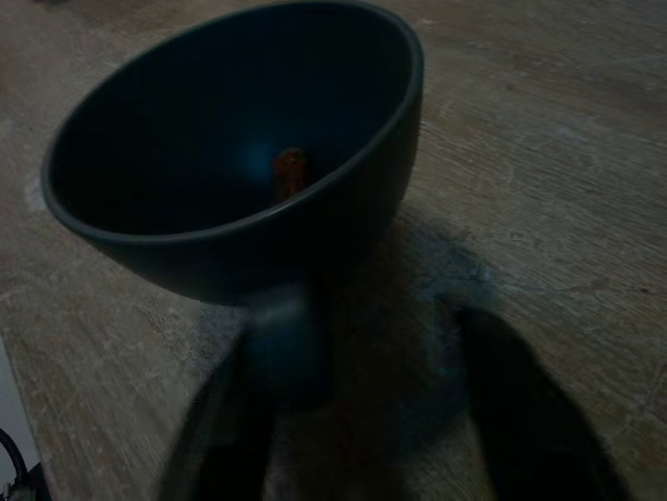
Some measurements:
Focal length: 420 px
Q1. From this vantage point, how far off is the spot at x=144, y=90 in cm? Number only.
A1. 13.4

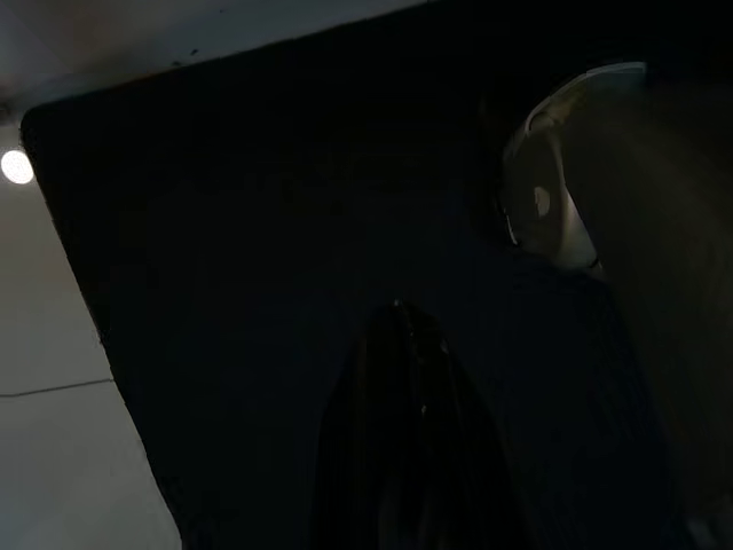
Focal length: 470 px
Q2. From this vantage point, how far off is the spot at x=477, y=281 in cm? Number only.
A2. 57.9

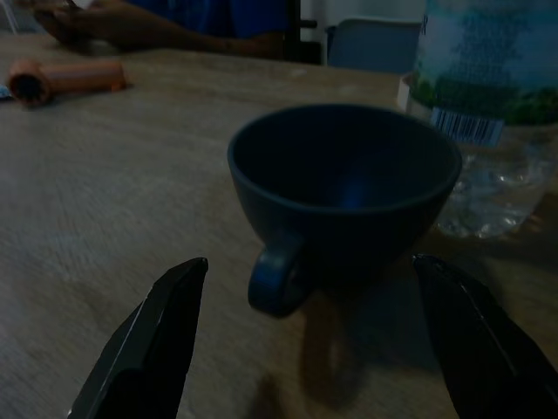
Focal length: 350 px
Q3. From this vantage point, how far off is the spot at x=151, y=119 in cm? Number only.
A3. 37.4

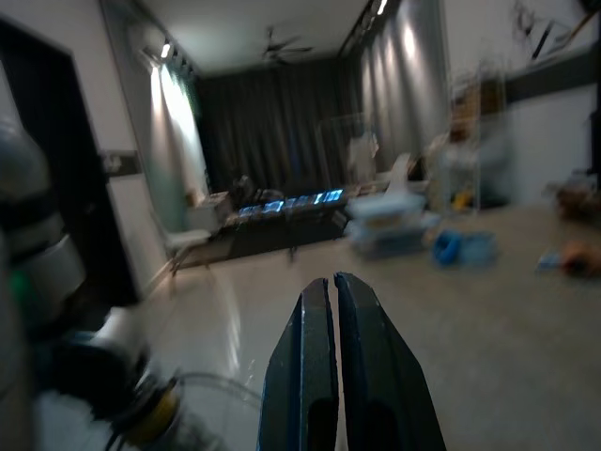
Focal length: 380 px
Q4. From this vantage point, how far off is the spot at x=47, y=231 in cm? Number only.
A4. 31.8

